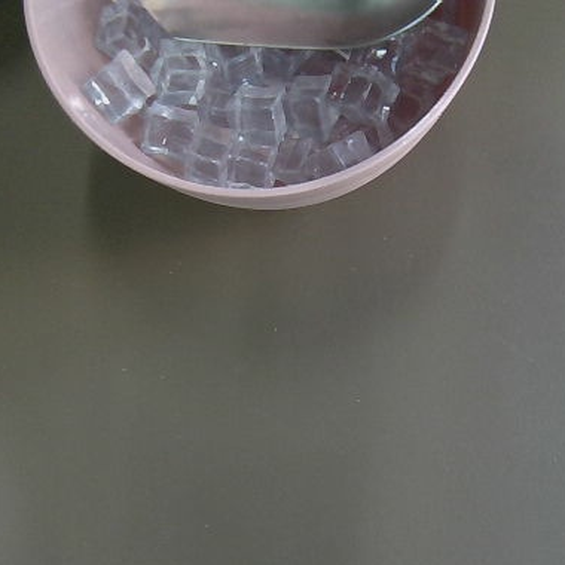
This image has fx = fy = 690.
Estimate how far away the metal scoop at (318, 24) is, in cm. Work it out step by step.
Physical size ≈ 11.6 cm
Opposite edges: (161, 24), (414, 24)
Apparent size = 414 - 161 = 253 px
Depth = focal length × physical size / apparent size = 690 × 11.6 / 253 = 31.6 cm
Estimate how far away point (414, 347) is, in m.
0.358
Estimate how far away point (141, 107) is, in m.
0.326
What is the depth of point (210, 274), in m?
0.369
